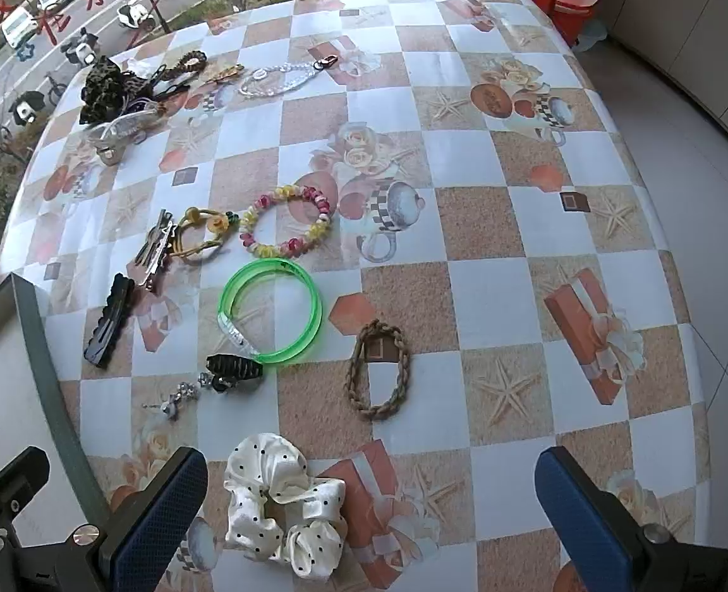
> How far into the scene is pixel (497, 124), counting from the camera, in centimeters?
It's 32.8 centimeters away.
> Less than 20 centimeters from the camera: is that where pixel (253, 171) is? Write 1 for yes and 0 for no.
0
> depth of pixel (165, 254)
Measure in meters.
Maybe 0.302 meters.
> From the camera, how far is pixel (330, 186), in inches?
I'd estimate 12.4 inches.
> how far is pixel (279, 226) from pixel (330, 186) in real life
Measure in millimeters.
I'd say 53 millimeters.
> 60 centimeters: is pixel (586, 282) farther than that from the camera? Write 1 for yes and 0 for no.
0
